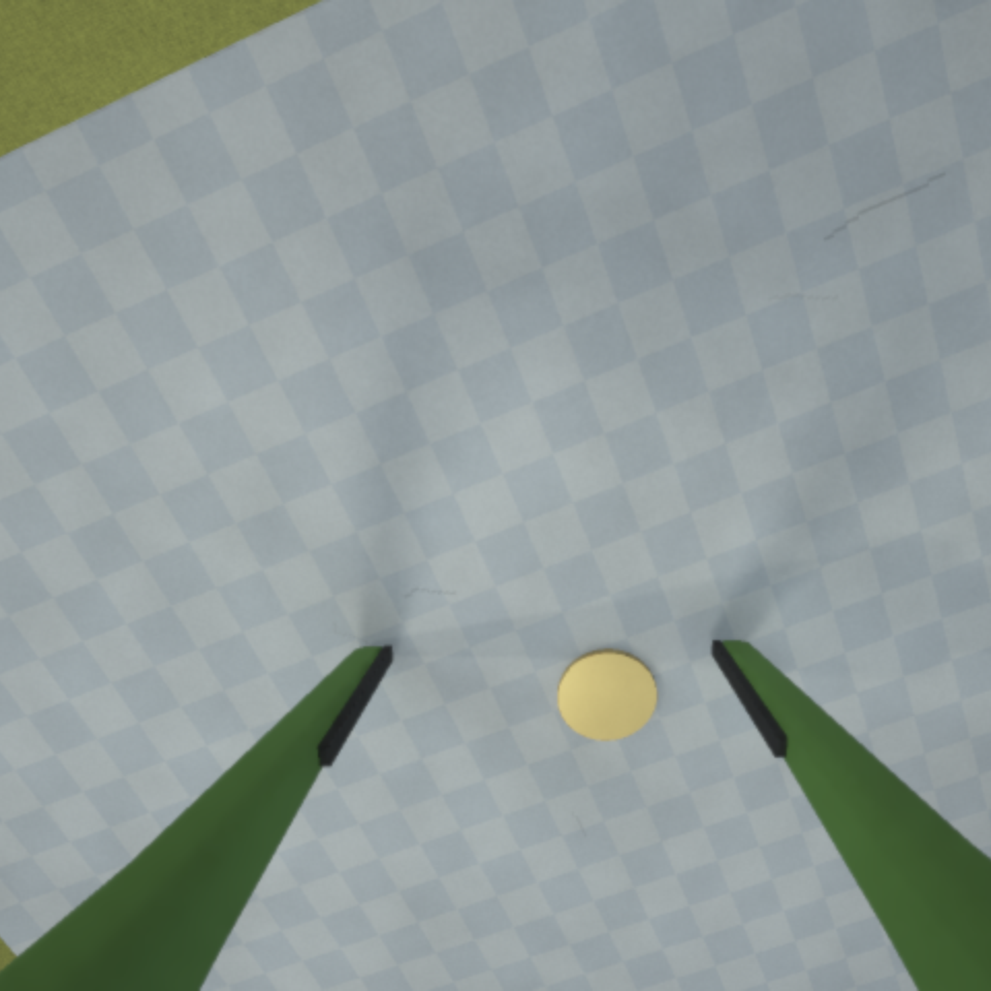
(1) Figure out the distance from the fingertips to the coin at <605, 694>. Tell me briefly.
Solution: It measures 1.7 centimetres.
